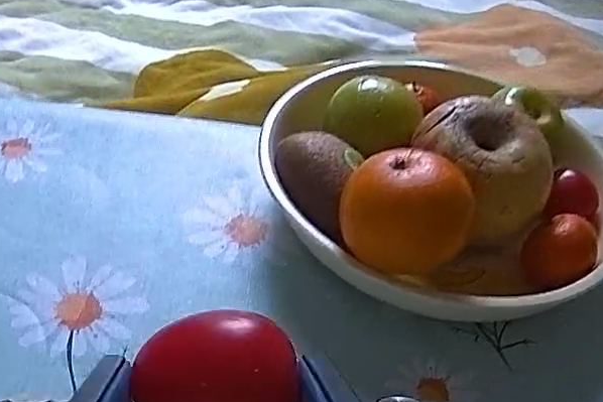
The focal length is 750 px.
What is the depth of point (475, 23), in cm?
94.1
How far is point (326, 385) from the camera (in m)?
0.125
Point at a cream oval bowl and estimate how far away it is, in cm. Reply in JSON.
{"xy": [297, 111], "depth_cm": 40.4}
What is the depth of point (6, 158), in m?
0.411
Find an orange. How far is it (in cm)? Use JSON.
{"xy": [404, 202], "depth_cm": 29.2}
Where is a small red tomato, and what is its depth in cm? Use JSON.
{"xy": [214, 379], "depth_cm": 13.8}
